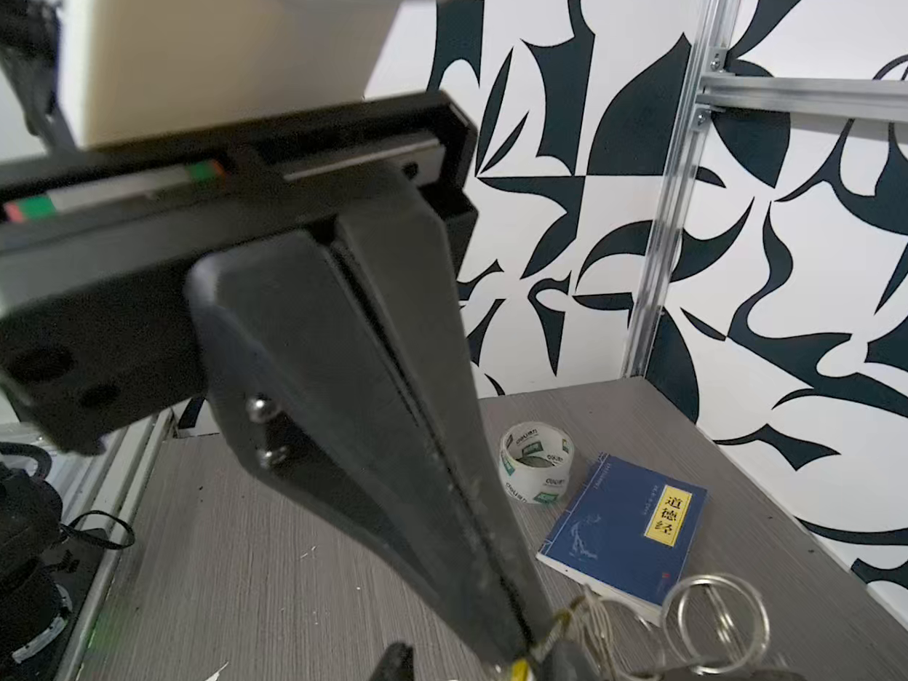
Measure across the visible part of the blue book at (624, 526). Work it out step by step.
Real size ≈ 12.9 cm
Edge pixels: (573, 498), (685, 560)
Apparent size = sqrt((685 - 573)^2 + (560 - 498)^2) = 128 px
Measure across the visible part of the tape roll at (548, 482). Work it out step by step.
Real size ≈ 10.1 cm
Edge pixels: (526, 502), (541, 423)
Apparent size = sqrt((541 - 526)^2 + (502 - 423)^2) = 80 px
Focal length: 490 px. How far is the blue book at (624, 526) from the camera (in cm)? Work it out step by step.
Depth = focal length * real size / apparent size = 490 * 12.9 / 128 = 49.4 cm
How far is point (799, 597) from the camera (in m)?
0.481
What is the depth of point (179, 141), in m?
0.085
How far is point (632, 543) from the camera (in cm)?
50.2
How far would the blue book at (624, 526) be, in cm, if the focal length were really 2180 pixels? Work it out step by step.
Depth = focal length * real size / apparent size = 2180 * 12.9 / 128 = 219.7 cm
